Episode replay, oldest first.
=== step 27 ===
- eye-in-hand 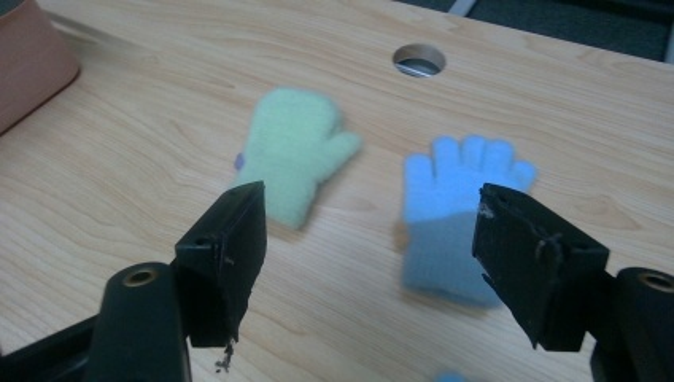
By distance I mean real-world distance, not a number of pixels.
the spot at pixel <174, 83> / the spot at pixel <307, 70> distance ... 4.9 in
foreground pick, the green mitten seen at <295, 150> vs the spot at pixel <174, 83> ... The green mitten seen at <295, 150>
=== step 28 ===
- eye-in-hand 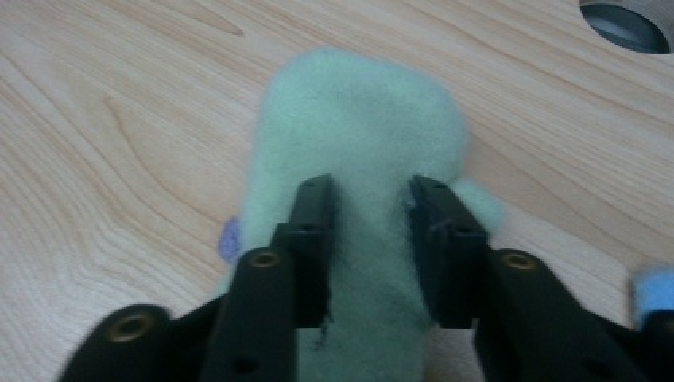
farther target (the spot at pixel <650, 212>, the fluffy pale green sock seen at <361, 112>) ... The spot at pixel <650, 212>
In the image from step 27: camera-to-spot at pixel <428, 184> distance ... 9.5 in
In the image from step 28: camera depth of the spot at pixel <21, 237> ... 4.7 in
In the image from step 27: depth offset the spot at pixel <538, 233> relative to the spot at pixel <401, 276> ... -5.6 in
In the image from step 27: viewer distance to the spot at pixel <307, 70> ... 12.7 in
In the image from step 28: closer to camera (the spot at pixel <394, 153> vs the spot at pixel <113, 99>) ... The spot at pixel <394, 153>
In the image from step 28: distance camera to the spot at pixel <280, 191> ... 3.5 in
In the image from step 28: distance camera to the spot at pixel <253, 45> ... 5.9 in
